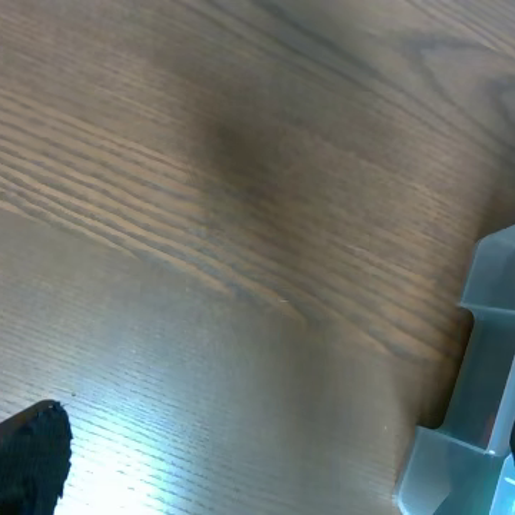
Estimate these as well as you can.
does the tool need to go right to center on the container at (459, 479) Yes
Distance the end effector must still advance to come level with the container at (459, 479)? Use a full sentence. The container at (459, 479) lies ahead of the gripper tips, along the gripper axis, by 13.8 cm.
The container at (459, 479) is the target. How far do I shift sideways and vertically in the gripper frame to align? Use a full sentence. Aligning the claw with the container at (459, 479) in the end effector's frame takes 11.9 cm to the right and 19.2 cm down.
